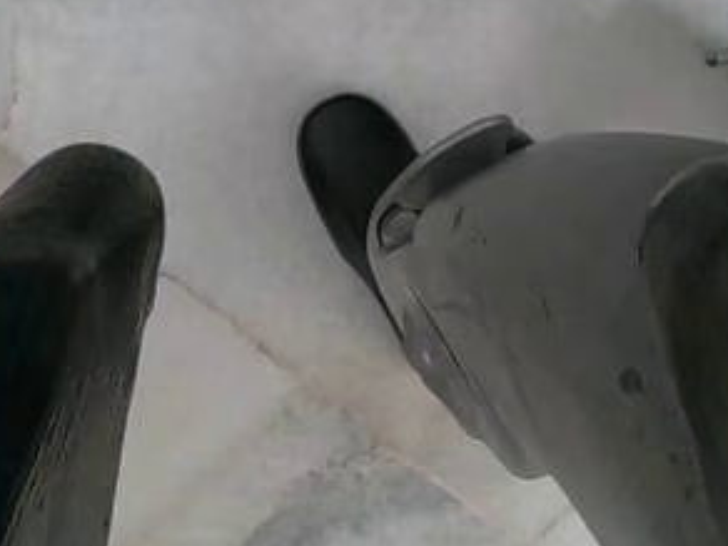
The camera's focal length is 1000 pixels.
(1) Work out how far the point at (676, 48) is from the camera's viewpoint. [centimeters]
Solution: It's 62.3 cm away.
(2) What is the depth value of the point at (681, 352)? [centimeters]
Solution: Somewhere near 9.8 cm.
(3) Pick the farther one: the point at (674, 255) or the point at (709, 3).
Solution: Probably the point at (709, 3).
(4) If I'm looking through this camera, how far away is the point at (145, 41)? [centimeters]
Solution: It's about 57.5 cm away.
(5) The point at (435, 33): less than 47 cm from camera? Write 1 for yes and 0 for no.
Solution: 0
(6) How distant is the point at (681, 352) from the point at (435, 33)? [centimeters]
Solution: About 52.4 cm.
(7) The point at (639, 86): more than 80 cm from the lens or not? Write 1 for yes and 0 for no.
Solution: 0
